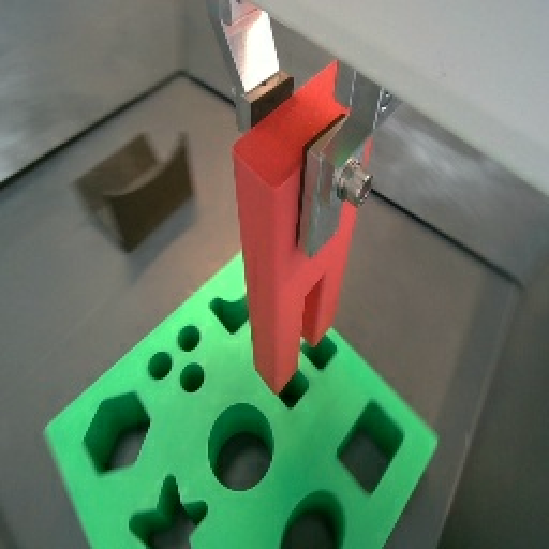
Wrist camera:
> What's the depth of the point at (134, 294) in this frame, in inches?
15.8 in.
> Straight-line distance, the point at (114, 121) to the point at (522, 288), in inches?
approx 25.3 in
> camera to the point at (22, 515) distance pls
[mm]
Roughly 287 mm.
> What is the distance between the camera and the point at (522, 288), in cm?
The point at (522, 288) sits about 40.2 cm away.
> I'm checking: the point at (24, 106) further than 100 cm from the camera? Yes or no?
No
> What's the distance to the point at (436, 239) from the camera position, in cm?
The point at (436, 239) sits about 45.0 cm away.
